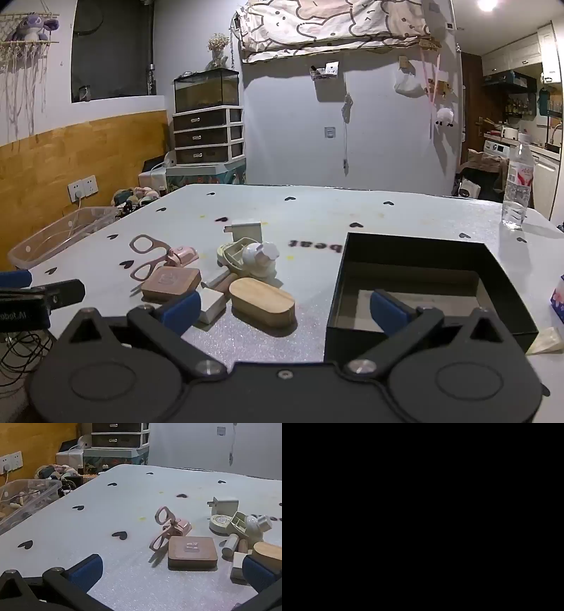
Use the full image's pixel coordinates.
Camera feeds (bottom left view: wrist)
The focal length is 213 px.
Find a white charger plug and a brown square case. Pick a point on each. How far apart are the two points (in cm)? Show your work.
White charger plug: at (225, 505), depth ≈ 44.1 cm
Brown square case: at (192, 553), depth ≈ 31.7 cm
Gap in the image plane ≈ 11.1 cm
Depth gap = 44.1 − 31.7 = 12.4 cm
Distance = √(gap in the image plane² + depth gap²) = √(11.1² + 12.4²) = 16.6 cm
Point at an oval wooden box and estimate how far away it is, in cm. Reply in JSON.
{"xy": [277, 555], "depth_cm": 29.9}
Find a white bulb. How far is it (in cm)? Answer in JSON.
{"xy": [254, 524], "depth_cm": 36.1}
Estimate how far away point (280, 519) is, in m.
0.47
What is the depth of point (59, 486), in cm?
62.8
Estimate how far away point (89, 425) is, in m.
1.40
